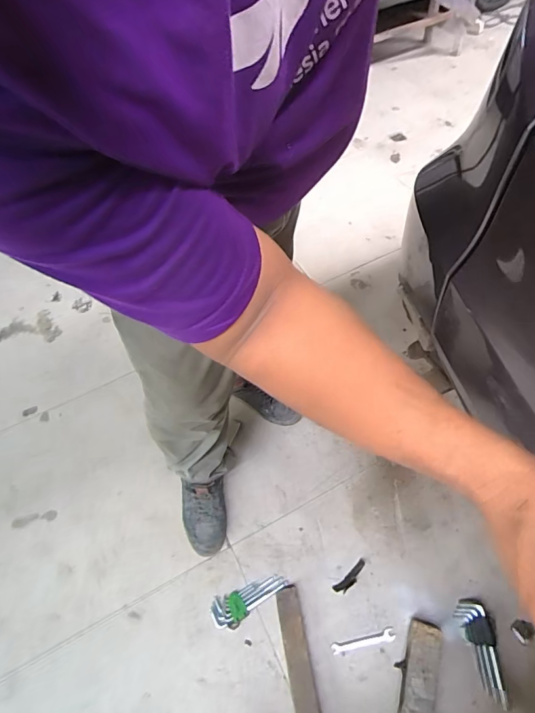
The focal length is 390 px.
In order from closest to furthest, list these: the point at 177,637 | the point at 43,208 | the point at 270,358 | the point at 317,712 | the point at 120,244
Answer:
the point at 43,208 → the point at 120,244 → the point at 270,358 → the point at 317,712 → the point at 177,637

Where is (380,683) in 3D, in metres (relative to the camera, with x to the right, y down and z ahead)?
(0.221, 0.640, 0.764)

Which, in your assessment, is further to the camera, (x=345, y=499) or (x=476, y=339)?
(x=345, y=499)

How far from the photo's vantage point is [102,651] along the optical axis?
31.82 inches

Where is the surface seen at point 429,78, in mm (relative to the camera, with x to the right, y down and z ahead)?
(818, -1406, 1975)

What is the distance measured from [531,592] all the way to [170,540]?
0.882 meters

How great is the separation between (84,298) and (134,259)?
4.334ft

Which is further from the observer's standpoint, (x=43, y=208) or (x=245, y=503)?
(x=245, y=503)

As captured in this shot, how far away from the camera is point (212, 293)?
0.257m

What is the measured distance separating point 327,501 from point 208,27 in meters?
0.937

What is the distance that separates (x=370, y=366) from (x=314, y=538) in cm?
75.9

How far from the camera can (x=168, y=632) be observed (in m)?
0.830

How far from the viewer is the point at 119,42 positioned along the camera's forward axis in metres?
0.161

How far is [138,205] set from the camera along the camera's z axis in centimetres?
19.9

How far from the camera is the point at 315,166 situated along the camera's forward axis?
0.414m

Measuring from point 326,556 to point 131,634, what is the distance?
17.76 inches

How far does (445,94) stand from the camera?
1943 mm

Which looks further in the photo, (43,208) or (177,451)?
(177,451)

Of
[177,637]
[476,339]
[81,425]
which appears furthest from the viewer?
[81,425]

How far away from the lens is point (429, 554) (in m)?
0.872

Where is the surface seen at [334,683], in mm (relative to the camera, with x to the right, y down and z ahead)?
(131, 637, 761)

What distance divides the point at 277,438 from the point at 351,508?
25.2 cm

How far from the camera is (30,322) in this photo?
1.364 metres
